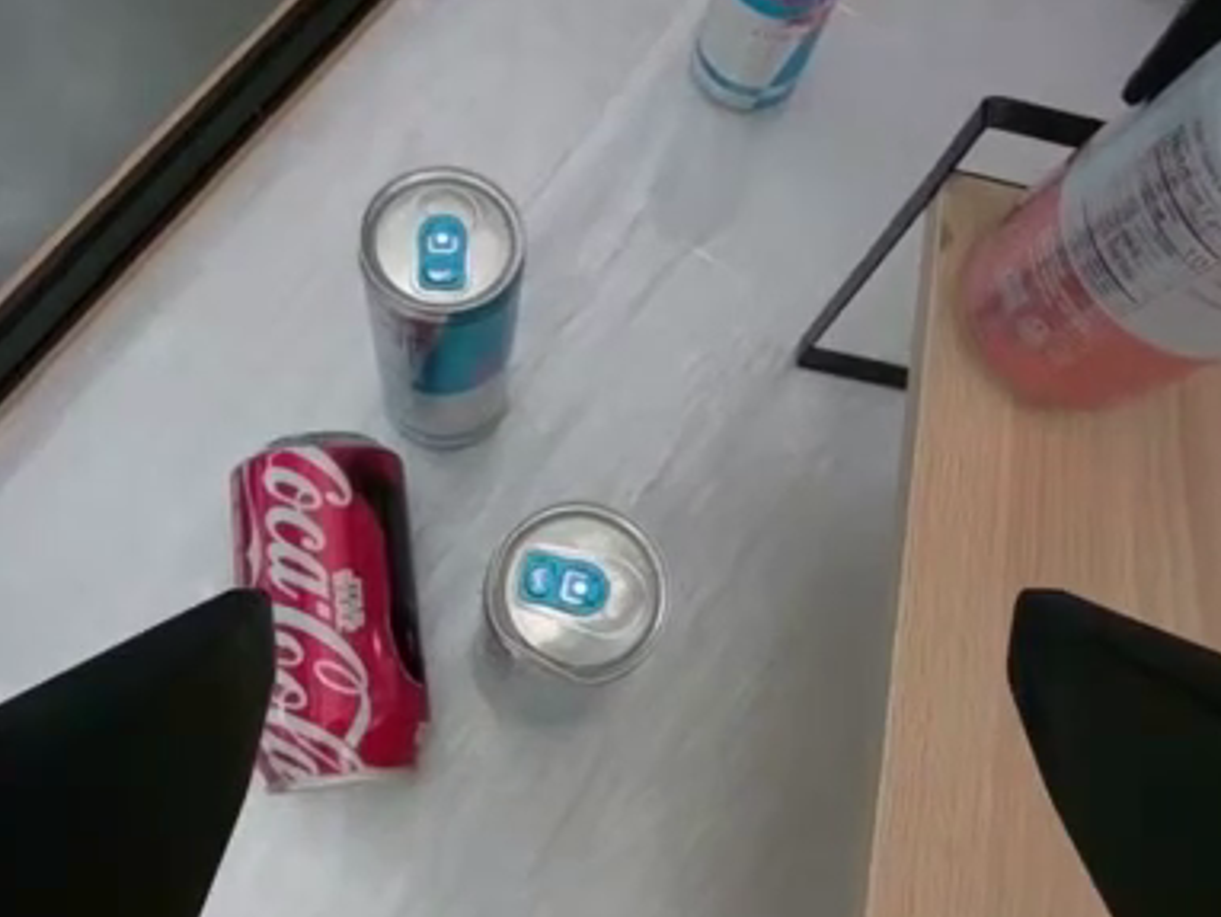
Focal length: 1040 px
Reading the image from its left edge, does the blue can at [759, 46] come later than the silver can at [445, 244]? yes
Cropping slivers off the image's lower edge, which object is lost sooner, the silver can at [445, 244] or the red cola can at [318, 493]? the red cola can
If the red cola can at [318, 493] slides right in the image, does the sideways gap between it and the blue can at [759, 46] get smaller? yes
